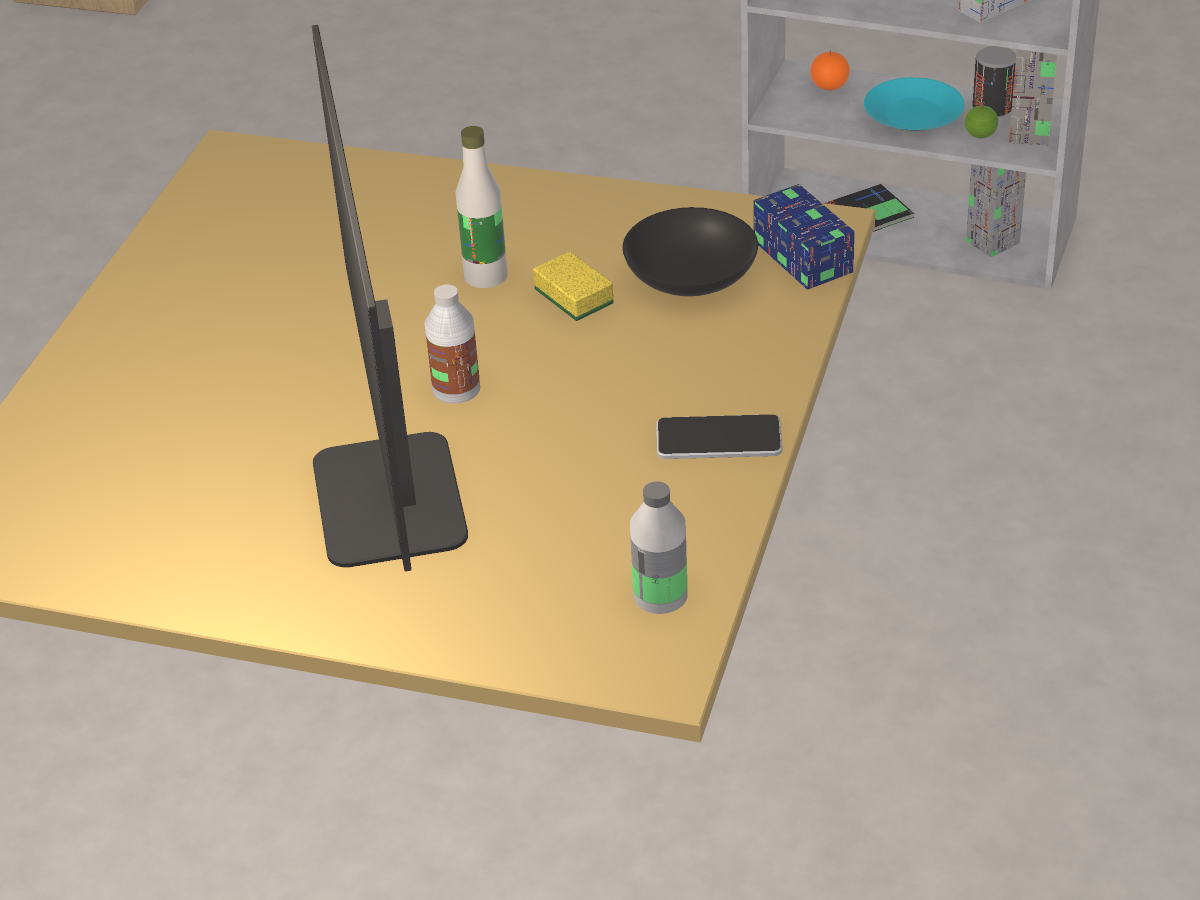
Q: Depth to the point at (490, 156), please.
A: The estimated depth of the point at (490, 156) from the camera is 459 centimetres.
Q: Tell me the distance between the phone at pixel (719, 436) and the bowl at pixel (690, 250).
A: The actual distance between the phone at pixel (719, 436) and the bowl at pixel (690, 250) is close to 41 centimetres.
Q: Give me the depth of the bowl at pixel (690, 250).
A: The range from the camera to the bowl at pixel (690, 250) is 316 centimetres.
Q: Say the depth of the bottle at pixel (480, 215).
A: Looking through the camera, the bottle at pixel (480, 215) is about 305 centimetres away.
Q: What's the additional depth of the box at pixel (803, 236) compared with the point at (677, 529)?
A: Subtracting the depth of the point at (677, 529) from that of the box at pixel (803, 236) gives 51 centimetres.
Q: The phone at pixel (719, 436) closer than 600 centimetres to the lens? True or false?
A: True.
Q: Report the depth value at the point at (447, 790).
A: The point at (447, 790) appears at a camera distance of 331 centimetres.
